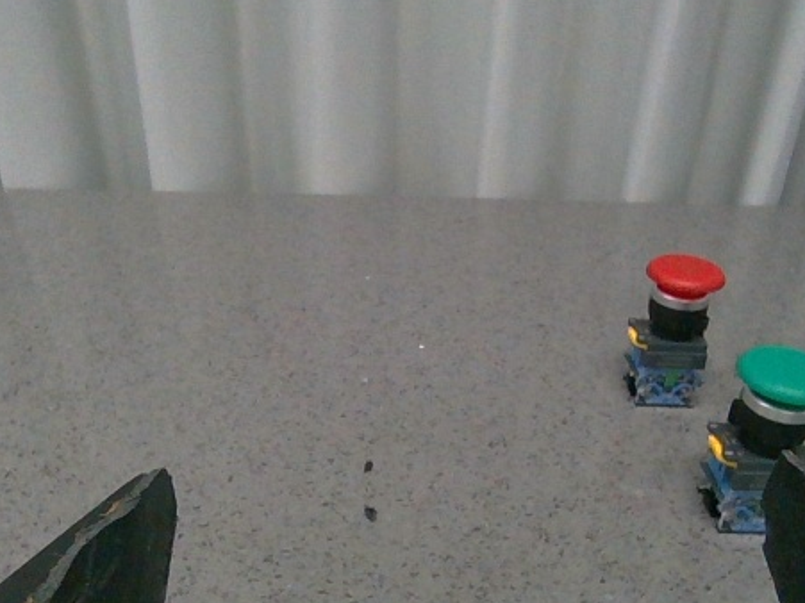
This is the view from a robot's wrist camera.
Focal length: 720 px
depth at the green button at (782,375): 274 mm
fingertip distance (the red button at (688,277)): 293 mm
the green button at (782,375) lateral offset from jaws: right: 143 mm
